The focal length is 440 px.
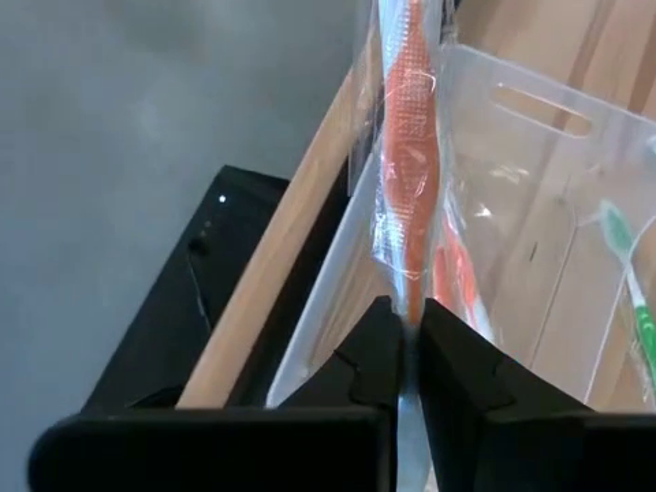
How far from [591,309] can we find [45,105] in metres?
1.390

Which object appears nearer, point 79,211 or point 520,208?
point 520,208

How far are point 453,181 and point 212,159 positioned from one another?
3.312 ft

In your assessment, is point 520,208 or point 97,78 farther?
point 97,78

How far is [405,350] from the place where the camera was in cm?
8.9

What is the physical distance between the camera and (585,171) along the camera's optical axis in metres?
0.268

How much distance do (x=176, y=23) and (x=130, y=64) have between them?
170 millimetres

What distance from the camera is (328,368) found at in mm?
70

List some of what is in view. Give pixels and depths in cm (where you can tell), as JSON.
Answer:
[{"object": "clear bin", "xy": [544, 205]}, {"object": "orange toothbrush", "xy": [409, 151], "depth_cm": 9.3}]

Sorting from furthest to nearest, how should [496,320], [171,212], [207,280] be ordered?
[171,212] → [207,280] → [496,320]

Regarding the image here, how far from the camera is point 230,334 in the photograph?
0.834ft

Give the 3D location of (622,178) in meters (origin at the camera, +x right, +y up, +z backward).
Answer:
(0.189, 0.043, -0.266)

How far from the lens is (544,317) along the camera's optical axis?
0.836 ft

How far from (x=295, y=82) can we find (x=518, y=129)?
1.027 m

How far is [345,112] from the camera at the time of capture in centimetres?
26.9

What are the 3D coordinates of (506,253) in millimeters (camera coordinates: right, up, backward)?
(109, -5, -262)

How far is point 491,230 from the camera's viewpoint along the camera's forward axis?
0.265m

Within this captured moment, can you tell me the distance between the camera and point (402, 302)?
0.092 meters
